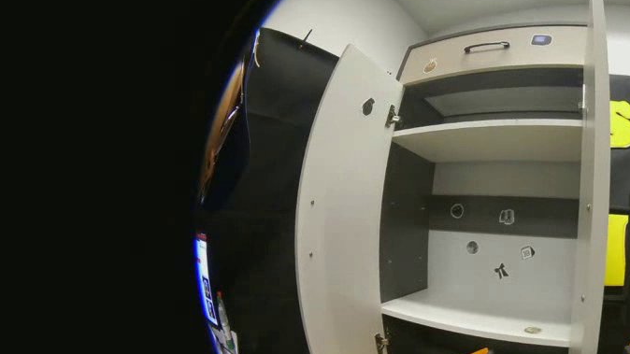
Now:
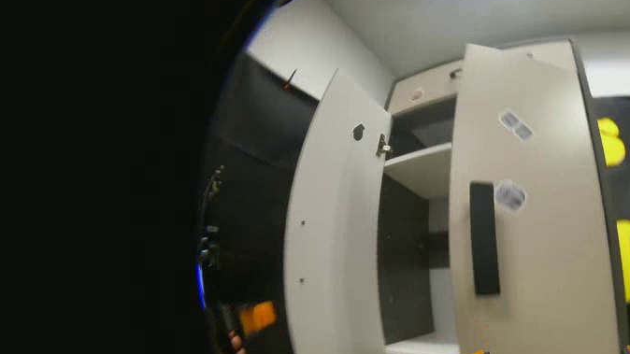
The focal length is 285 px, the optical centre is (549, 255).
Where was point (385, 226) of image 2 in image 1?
[390, 194]
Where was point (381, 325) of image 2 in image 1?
[379, 287]
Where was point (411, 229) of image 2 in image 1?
[415, 188]
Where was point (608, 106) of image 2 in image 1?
[628, 87]
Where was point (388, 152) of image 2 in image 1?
[397, 122]
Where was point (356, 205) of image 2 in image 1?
[363, 177]
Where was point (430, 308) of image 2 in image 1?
[425, 267]
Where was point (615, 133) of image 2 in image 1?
[629, 116]
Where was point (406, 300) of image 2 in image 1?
[403, 260]
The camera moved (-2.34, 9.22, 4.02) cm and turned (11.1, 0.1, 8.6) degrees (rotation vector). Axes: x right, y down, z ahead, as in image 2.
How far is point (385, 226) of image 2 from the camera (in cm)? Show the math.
Match in image 1: (390, 194)
Lens distortion: too large to triangulate
Estimated depth ≈ 62.3 cm
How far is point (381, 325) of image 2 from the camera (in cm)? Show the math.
Match in image 1: (379, 287)
Lens distortion: too large to triangulate
Estimated depth ≈ 56.1 cm
